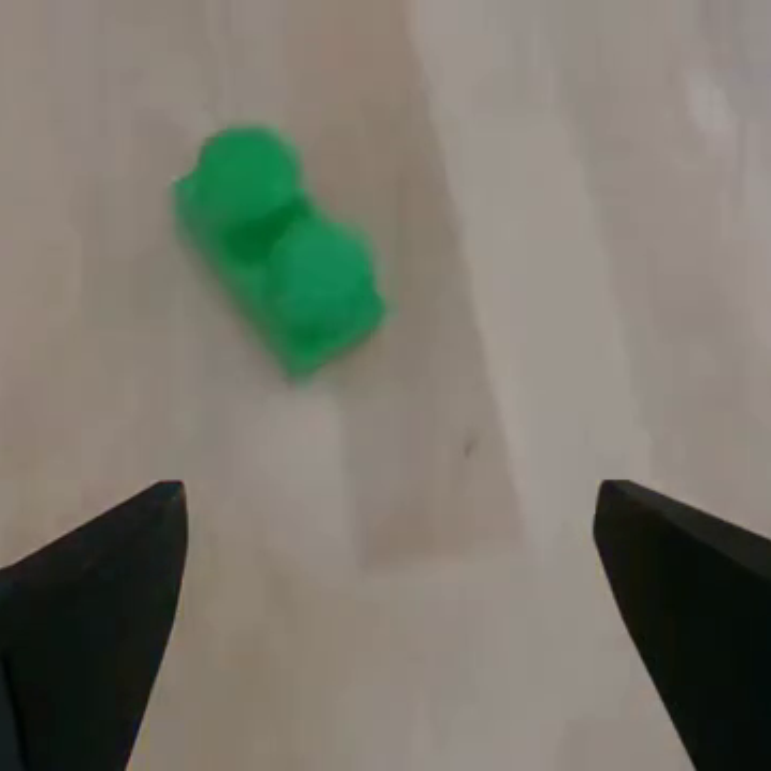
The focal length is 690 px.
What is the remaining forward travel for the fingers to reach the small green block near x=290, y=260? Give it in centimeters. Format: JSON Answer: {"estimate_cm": 7.2}
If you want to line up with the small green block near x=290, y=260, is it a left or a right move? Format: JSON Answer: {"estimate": "left"}
